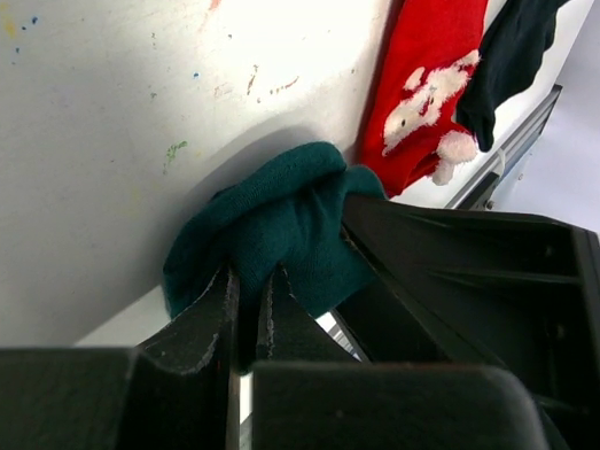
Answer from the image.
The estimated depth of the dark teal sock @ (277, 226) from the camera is 14.1 cm.
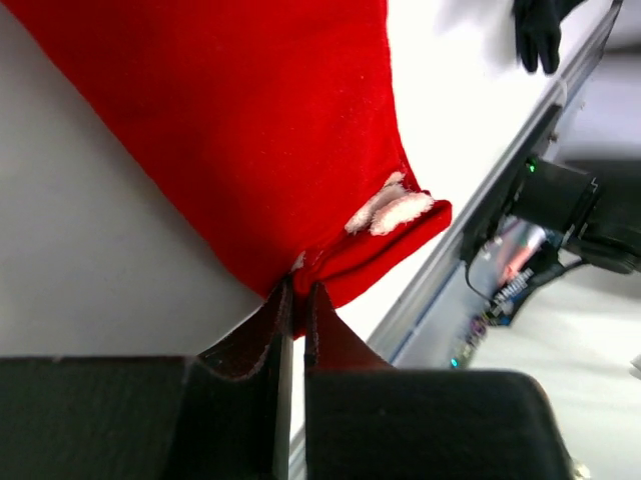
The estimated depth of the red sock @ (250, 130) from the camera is 9.4 cm.
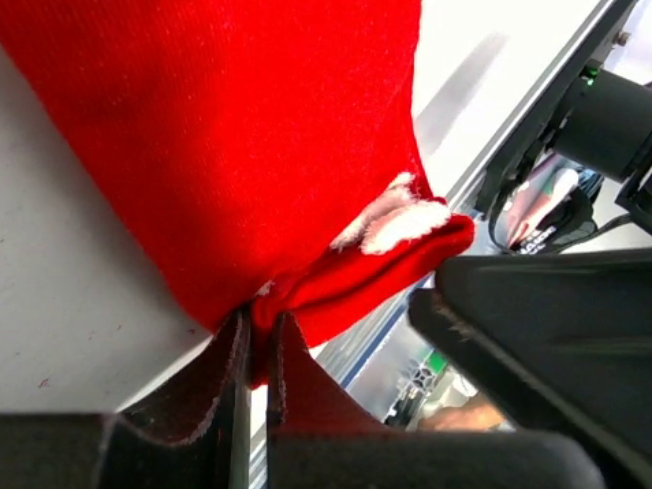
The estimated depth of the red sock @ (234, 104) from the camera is 9.1 cm.
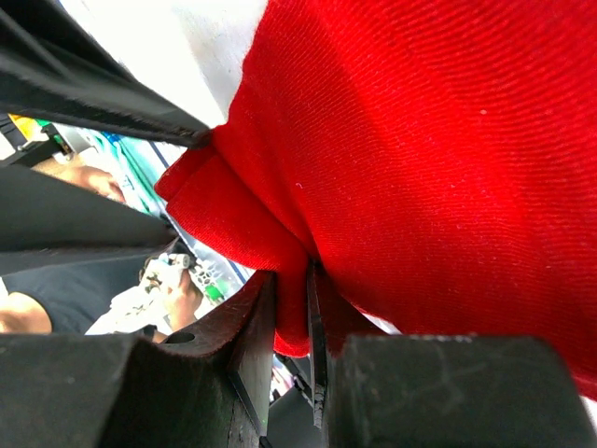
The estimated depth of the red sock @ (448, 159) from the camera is 6.5 cm.
